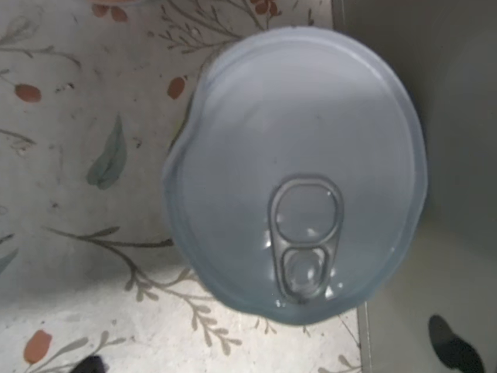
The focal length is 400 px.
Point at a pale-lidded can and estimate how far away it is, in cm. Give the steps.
Location: (294, 168)
Opposite edges: (242, 311), (356, 41)
Apparent span = sqrt((356 - 242)**2 + (311 - 41)**2) = 293 px
Physical span ~ 7.4 cm
Distance from the camera = focal length * physical span / apparent span = 400 * 7.4 / 293 = 10.1 cm
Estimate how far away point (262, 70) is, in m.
0.103
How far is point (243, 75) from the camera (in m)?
0.101
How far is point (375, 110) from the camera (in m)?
0.114
